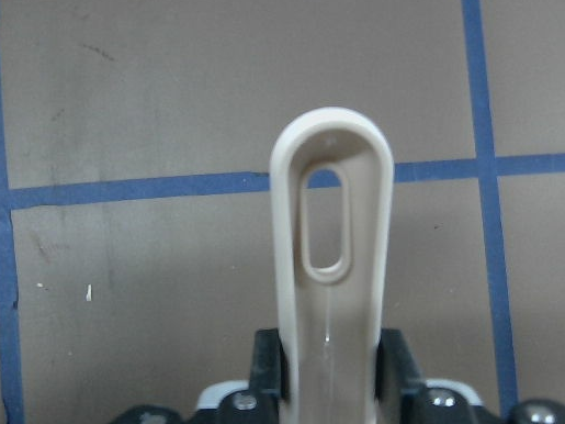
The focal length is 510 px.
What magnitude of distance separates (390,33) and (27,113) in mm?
182

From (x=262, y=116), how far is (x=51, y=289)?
131mm

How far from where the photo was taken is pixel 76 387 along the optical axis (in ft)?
0.789

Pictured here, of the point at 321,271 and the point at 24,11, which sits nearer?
the point at 321,271

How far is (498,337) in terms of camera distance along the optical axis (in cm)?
24.9

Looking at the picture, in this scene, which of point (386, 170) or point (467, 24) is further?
point (467, 24)

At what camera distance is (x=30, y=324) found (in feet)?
0.794

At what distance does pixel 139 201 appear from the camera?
0.249 metres

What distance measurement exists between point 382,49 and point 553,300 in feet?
0.498

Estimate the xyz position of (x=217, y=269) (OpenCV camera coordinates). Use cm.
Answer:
(-3.1, 2.8, 24.7)

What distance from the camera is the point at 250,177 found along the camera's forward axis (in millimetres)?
252

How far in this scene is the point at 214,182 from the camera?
25.1 cm

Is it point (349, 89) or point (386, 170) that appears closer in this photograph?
point (386, 170)

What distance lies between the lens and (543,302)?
251mm

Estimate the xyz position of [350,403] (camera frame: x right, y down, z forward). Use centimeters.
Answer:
(2.2, 6.2, 16.4)

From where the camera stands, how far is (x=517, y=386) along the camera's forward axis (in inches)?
9.73

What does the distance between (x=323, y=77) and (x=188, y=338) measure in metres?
0.144

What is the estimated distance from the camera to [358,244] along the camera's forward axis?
0.493ft

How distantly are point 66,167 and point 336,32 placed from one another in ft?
0.485

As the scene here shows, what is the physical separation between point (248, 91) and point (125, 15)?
0.071 metres

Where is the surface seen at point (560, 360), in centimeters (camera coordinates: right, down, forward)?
(13.8, 7.4, 24.9)
